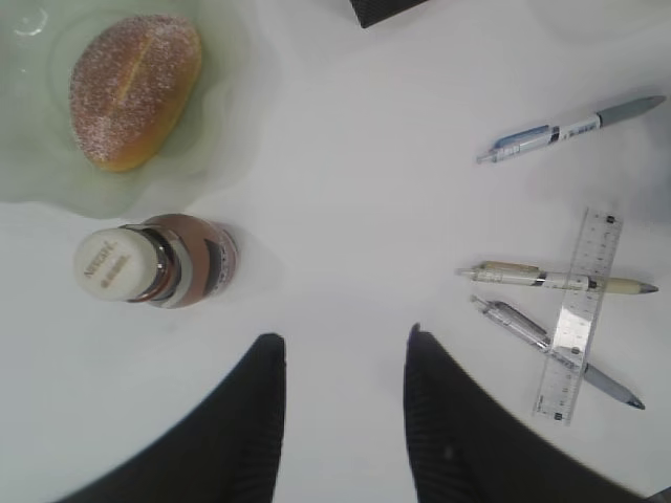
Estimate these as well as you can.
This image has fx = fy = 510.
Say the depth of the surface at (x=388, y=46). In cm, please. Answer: 39.1 centimetres
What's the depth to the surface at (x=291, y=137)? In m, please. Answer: 0.388 metres
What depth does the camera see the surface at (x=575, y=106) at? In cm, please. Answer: 39.2 centimetres
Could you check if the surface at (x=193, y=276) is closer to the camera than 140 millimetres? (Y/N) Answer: N
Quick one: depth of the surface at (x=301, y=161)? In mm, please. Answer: 388 millimetres
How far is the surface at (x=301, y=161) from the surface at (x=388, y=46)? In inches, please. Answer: 4.3 inches
